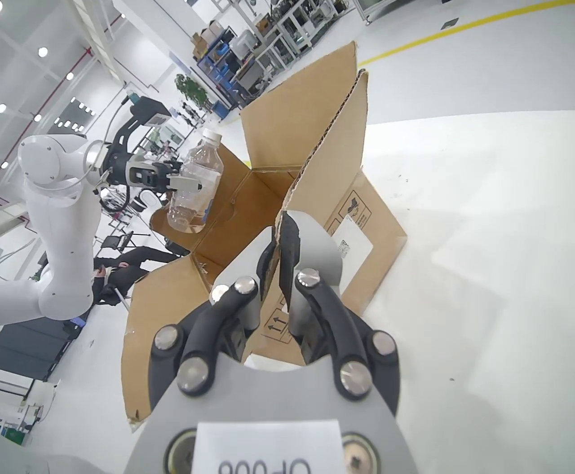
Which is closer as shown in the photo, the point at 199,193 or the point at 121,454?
the point at 199,193

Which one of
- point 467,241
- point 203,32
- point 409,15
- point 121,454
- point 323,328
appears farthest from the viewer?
point 203,32

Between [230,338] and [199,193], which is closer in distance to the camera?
[230,338]

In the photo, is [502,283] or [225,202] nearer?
[502,283]

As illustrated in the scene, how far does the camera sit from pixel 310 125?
0.28 meters

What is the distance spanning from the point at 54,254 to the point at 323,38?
534.9cm

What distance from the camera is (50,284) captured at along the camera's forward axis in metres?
0.41

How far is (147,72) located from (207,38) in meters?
2.29

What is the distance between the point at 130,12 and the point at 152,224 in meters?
7.53

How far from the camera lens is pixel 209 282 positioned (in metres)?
0.34

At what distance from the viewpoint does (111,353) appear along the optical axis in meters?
2.62

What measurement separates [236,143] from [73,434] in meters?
4.62

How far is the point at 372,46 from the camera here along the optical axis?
2.26m

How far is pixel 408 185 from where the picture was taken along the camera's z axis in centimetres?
37.2

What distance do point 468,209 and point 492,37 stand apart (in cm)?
182.0

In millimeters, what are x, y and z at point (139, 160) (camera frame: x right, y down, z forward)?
(-228, -115, 347)

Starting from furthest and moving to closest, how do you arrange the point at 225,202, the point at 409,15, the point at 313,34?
the point at 313,34 > the point at 409,15 > the point at 225,202

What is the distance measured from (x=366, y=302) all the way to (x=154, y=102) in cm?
44.6

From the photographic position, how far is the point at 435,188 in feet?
1.09

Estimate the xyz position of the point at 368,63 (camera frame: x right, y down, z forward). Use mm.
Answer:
(918, -1730, 2118)

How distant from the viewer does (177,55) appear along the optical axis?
17.568 feet

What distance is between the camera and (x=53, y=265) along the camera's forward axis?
1.304 feet

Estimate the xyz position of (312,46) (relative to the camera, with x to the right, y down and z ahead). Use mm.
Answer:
(662, -3669, 4105)
